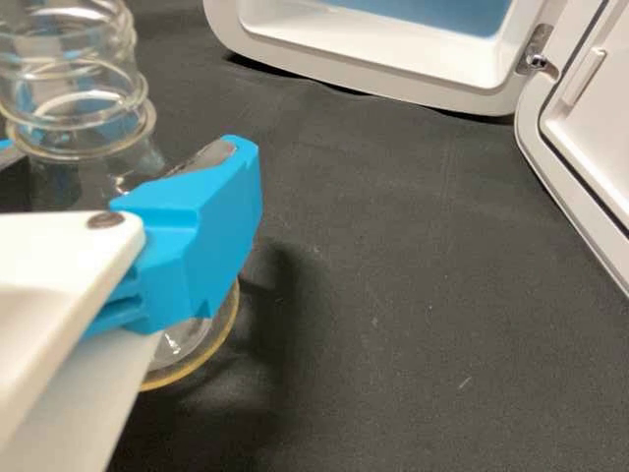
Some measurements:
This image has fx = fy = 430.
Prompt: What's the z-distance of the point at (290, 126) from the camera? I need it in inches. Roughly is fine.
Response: About 12 inches from the camera.

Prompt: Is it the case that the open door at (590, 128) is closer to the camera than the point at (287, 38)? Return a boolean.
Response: true

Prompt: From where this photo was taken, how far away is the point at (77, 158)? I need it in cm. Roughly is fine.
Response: Close to 11 centimetres.

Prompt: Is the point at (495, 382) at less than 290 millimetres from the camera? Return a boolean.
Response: true

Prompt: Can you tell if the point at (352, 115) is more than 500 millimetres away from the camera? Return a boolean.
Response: false

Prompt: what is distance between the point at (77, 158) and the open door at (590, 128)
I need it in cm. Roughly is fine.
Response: Roughly 27 centimetres in a straight line.

